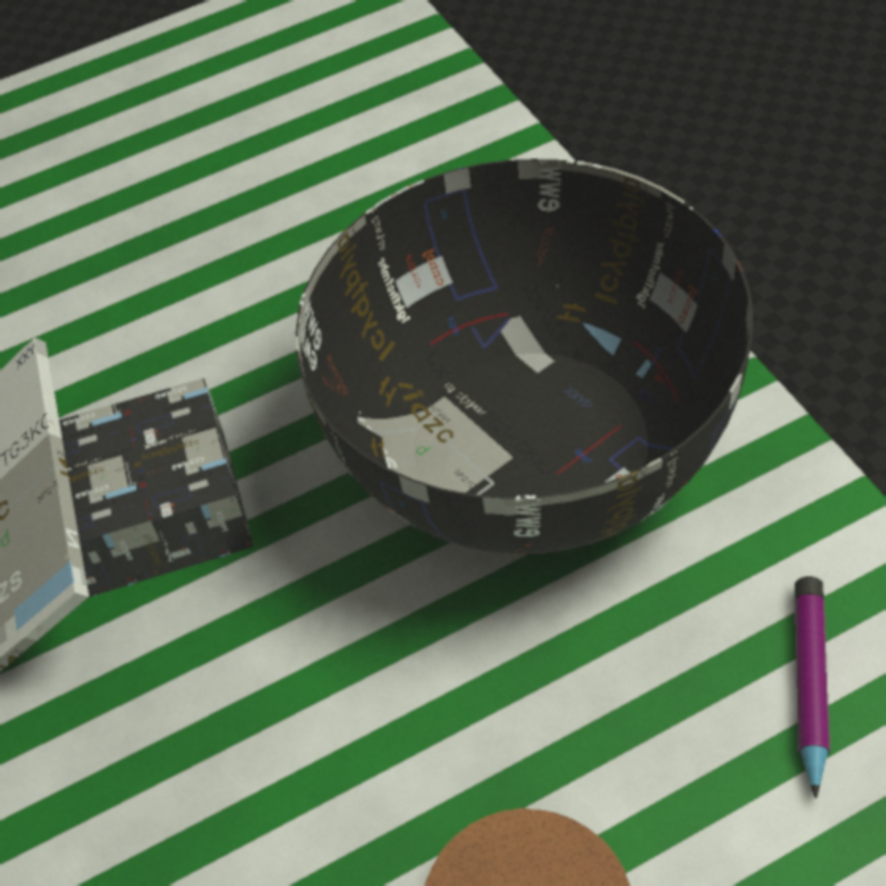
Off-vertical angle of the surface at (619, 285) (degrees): 29
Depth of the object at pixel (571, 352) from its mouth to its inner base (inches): 4.2
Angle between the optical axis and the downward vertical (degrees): 38
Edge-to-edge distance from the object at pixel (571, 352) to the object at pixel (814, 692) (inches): 3.0
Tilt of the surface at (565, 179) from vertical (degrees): 2
